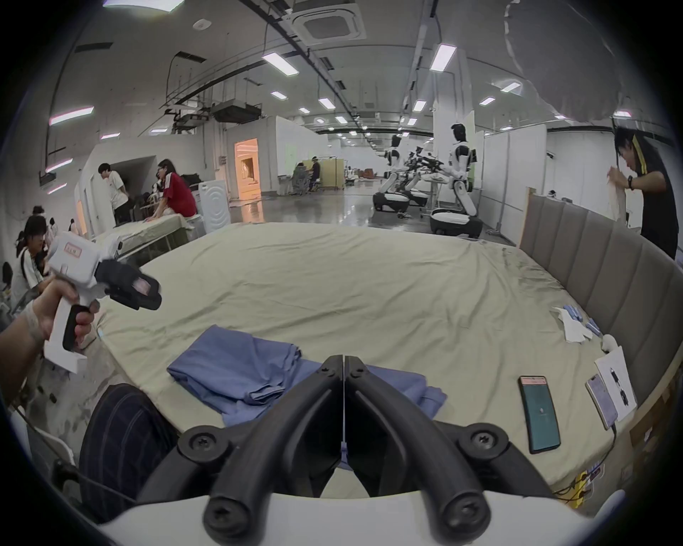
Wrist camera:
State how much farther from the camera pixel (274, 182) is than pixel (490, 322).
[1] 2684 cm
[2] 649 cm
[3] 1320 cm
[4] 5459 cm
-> [2] 649 cm
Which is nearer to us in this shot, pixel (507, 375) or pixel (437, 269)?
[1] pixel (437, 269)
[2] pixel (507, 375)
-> [2] pixel (507, 375)
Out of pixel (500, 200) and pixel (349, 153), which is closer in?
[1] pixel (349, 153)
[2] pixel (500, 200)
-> [2] pixel (500, 200)
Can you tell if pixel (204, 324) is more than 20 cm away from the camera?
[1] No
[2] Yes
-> [2] Yes
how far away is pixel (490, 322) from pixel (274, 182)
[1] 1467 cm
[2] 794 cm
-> [2] 794 cm
